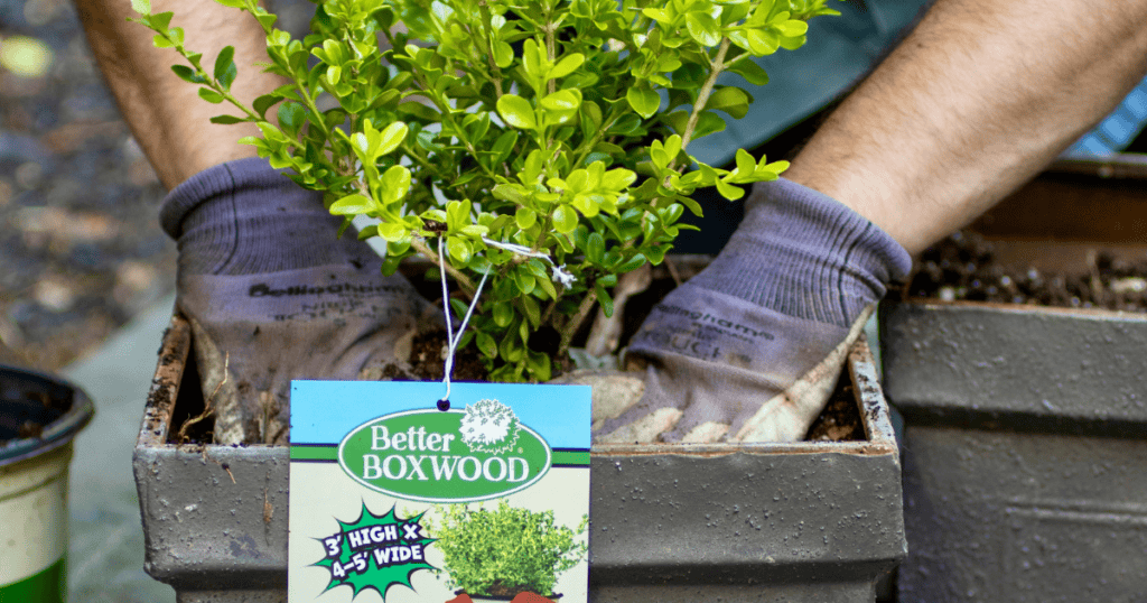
Which has the larger distance to the camera, the white string @ x=449, y=326 or the glove cuff @ x=805, y=257?
Answer:
The glove cuff
Width of the gardening glove @ x=758, y=324 please.
Answer:
9.6 cm
Report the longest visible dimension of the rectangular gray planter @ x=633, y=511.
Answer:
35.0 cm
closer one? the gardening glove @ x=758, y=324 / the rectangular gray planter @ x=633, y=511
Answer:
The rectangular gray planter
Need the glove cuff @ x=805, y=257's length.
Answer:
10.2 cm
